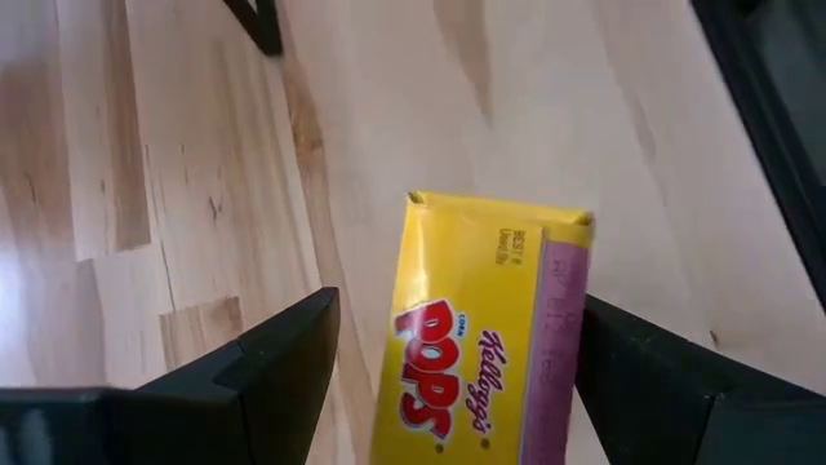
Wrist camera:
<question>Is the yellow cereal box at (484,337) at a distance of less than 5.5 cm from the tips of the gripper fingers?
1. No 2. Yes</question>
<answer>2</answer>
